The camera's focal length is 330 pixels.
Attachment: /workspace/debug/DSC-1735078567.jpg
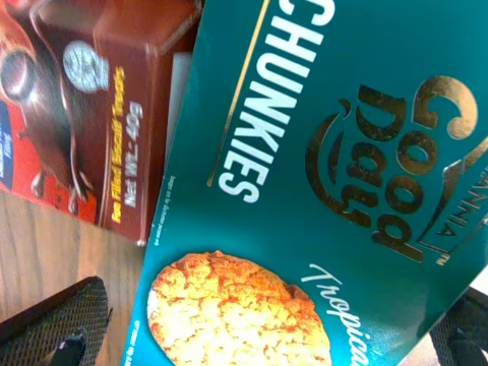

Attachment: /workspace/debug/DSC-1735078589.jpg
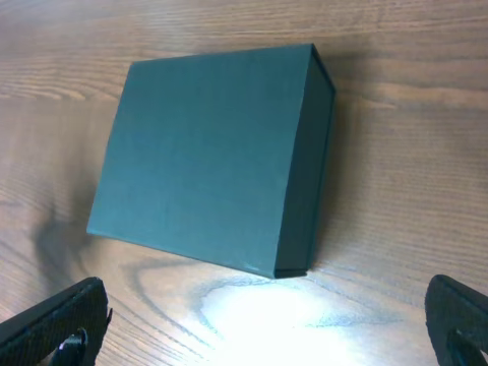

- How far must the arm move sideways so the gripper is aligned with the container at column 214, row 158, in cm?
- Left by 4.0 centimetres.
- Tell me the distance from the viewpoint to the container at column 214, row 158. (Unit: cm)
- 26.8 centimetres.
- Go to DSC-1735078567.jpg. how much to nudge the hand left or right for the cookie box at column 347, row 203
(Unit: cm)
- Right by 1.9 centimetres.
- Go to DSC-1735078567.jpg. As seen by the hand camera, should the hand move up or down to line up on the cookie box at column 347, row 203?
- Up.
